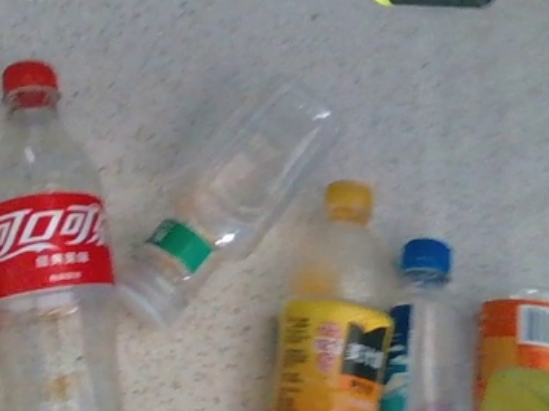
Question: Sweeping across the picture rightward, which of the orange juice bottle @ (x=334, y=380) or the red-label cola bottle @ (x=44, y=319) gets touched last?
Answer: the orange juice bottle

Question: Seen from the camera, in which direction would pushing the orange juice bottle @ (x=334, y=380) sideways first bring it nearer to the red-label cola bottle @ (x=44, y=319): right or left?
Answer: left

